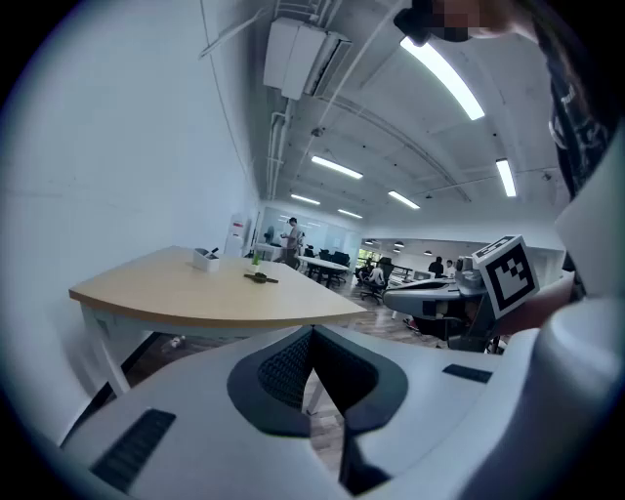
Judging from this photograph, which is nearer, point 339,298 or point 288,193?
point 339,298

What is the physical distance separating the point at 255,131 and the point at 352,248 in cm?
465.6

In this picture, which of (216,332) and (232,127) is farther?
(232,127)

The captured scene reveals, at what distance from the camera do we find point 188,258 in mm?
730

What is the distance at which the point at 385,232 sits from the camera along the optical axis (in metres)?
5.44

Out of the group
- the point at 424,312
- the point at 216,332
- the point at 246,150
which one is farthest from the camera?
the point at 246,150

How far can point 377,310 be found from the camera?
3.02m

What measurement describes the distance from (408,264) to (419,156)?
3.96 m

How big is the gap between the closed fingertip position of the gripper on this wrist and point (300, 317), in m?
0.36

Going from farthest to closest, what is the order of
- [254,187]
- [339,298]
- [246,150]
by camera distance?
1. [254,187]
2. [246,150]
3. [339,298]

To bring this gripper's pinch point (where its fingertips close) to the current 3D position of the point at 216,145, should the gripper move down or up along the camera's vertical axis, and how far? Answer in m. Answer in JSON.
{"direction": "up", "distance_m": 1.206}

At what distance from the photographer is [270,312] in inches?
16.58

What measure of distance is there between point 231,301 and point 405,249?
629.8 cm

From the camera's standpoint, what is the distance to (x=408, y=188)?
165.54 inches

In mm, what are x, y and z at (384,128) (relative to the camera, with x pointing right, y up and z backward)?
(1340, 2280, -2091)

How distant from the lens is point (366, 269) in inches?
178.22

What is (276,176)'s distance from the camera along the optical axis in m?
3.93

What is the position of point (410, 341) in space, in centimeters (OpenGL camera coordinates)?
(155.5, -141.8, -185.1)

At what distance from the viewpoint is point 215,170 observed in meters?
1.44

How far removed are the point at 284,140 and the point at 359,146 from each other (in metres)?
1.93

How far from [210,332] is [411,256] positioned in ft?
20.95

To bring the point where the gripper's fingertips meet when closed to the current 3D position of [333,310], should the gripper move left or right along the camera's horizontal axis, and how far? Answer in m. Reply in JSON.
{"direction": "right", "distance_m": 0.077}

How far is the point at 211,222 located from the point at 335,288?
336.3 cm

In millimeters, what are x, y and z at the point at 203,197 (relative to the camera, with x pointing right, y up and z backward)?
(-1187, 591, -1356)

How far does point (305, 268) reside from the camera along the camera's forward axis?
409.9 centimetres

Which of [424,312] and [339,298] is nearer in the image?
[424,312]

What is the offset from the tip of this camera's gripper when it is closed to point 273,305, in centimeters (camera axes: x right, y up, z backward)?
(-13.8, -13.1, -37.1)
